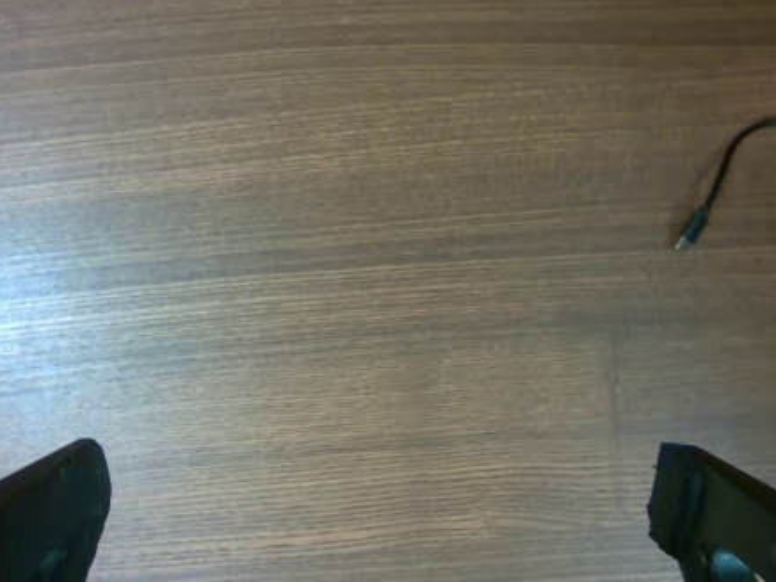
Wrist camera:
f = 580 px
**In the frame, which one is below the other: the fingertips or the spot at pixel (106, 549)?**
the spot at pixel (106, 549)

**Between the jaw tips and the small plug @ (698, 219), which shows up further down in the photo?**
the jaw tips

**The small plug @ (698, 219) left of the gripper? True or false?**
false

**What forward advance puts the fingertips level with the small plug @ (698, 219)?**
23.1 cm

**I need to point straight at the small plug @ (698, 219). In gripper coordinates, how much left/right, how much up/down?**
17.1 cm right and 4.2 cm down

